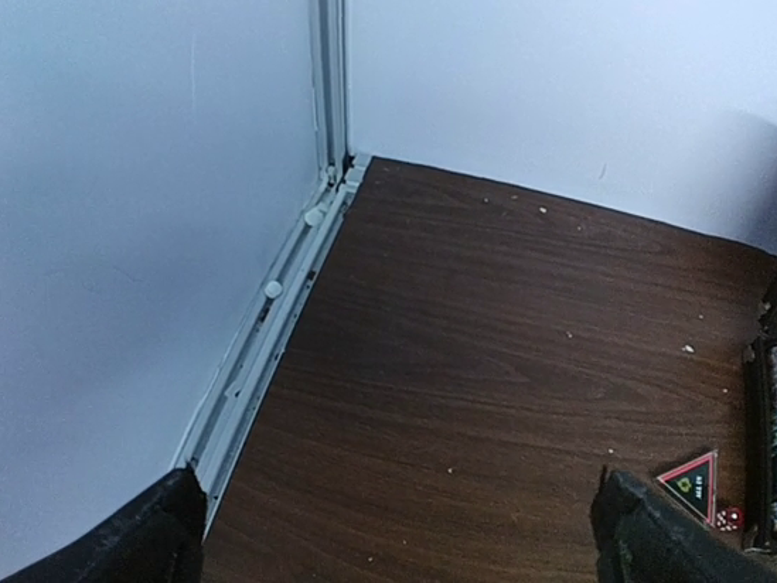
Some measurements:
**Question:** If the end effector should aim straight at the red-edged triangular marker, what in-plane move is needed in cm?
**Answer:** right 23.3 centimeters; down 20.3 centimeters

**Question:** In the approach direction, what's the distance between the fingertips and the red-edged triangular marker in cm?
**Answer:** around 14.1 centimeters

